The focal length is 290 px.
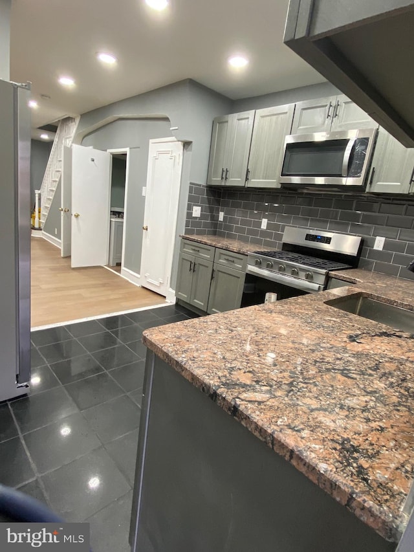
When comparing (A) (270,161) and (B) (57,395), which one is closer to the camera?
(B) (57,395)

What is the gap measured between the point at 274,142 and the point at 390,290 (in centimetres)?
181

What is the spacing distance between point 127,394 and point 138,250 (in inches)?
111

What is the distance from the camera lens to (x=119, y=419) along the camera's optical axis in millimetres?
1715

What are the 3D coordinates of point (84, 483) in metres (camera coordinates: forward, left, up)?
(1.30, 0.56, -0.95)

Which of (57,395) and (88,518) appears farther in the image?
(57,395)

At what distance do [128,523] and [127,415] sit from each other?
0.63 metres

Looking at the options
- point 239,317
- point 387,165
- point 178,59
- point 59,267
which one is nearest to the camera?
point 239,317

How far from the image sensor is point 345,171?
2264mm

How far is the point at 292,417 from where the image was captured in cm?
55

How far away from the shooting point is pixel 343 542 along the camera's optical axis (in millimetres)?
457

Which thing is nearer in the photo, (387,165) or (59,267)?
(387,165)

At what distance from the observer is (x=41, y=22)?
2.52 metres

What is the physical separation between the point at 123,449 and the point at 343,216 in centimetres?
258

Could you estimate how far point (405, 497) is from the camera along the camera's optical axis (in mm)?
404

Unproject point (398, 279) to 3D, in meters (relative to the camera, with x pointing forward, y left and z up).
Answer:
(2.31, -1.55, -0.03)

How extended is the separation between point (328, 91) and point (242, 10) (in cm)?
124

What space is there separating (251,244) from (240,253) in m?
0.54

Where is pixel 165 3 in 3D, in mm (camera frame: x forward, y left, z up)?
(2018, 290, 1921)

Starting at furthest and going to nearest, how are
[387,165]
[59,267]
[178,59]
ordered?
1. [59,267]
2. [178,59]
3. [387,165]

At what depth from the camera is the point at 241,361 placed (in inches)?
29.3

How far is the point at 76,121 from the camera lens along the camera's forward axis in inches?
218

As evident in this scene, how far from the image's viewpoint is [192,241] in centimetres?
338
